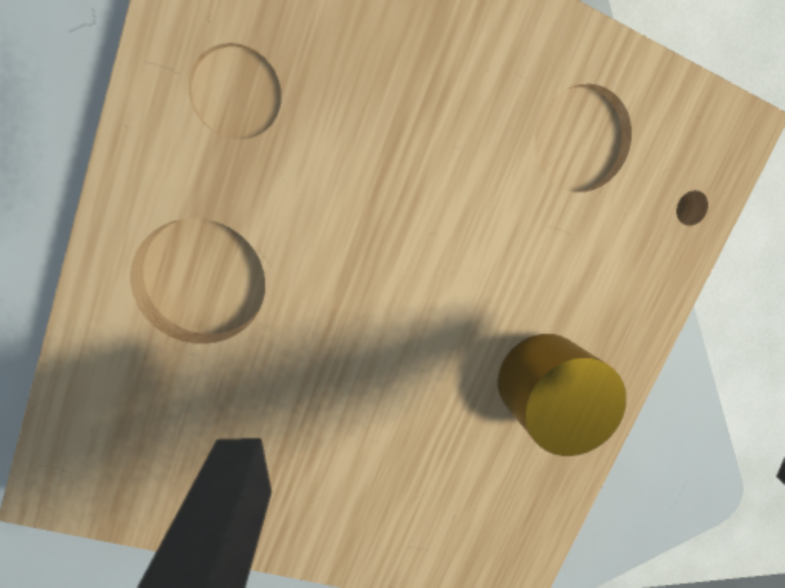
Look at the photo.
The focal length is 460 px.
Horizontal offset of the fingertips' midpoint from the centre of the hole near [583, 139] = 70 mm
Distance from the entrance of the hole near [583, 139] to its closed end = 5 mm
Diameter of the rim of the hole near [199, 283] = 34 mm
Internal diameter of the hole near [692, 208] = 11 mm
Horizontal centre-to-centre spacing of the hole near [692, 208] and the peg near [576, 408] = 67 mm
